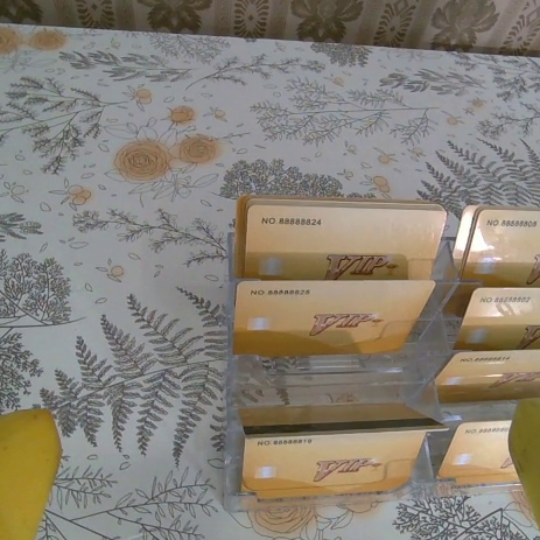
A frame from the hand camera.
**How far to go forward till I'm level with the cards @ (335, 311)? Roughly is fine. Write numbers in words.**
ten centimetres

**Should the TCP slide left or right to align with the cards @ (335, 311)?**
right

